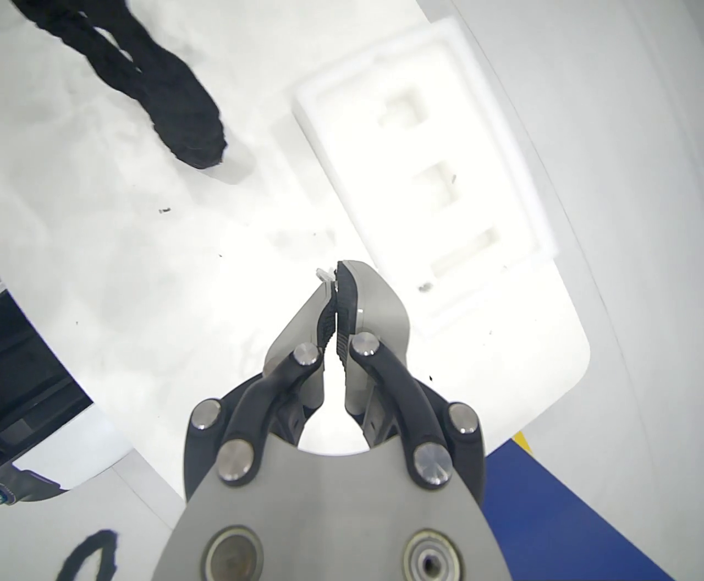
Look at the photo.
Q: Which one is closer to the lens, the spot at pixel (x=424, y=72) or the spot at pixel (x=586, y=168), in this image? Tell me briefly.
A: Pretty sure it's the spot at pixel (x=424, y=72).
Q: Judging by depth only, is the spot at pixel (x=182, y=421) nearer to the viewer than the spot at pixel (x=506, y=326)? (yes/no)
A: yes
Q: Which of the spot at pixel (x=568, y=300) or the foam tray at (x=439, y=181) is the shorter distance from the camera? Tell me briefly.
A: Going with the foam tray at (x=439, y=181).
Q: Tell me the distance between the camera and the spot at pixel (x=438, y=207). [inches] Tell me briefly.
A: Estimated at 11.9 in.
